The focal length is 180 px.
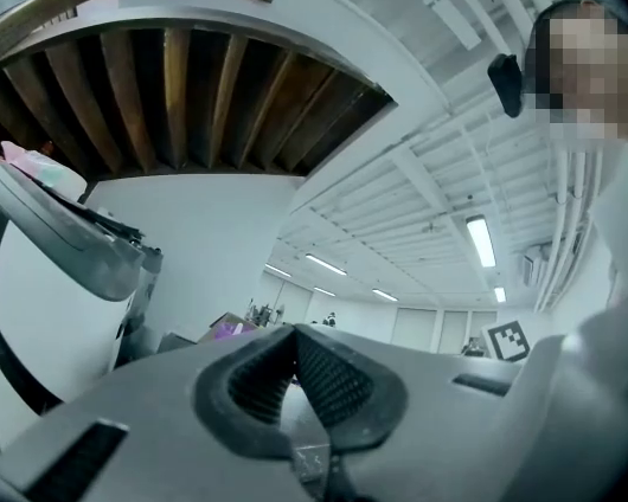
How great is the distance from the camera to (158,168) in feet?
3.53

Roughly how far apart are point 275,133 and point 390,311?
6064 mm

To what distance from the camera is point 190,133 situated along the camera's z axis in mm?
946

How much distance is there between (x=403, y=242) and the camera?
2697 mm

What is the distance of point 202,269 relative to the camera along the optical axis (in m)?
1.30

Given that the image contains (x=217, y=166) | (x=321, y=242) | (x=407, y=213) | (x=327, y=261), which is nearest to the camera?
(x=217, y=166)

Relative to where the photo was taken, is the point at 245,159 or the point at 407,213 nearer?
the point at 245,159

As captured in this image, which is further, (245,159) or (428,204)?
(428,204)

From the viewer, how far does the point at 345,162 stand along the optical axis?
147.2cm

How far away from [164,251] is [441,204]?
8.427 feet

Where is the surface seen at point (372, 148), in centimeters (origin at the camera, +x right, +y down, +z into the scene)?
(47.9, -79.7, 125.8)

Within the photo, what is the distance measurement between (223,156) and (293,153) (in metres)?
0.66

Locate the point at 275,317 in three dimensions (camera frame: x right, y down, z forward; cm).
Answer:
(-120.1, 217.2, 549.0)

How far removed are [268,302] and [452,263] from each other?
15.891ft

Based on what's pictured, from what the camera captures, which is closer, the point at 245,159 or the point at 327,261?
the point at 245,159

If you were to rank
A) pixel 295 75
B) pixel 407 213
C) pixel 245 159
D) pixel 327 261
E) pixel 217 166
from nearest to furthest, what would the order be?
1. pixel 295 75
2. pixel 217 166
3. pixel 245 159
4. pixel 407 213
5. pixel 327 261

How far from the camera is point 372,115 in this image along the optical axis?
1.14 m

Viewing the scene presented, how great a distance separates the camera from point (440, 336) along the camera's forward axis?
455.8 cm

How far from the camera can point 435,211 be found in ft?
5.63

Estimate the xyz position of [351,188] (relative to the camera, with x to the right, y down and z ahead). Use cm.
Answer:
(45.4, -73.5, 204.0)

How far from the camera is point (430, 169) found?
4.868ft

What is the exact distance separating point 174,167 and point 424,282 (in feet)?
15.90

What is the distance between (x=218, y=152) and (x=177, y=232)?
0.77 m
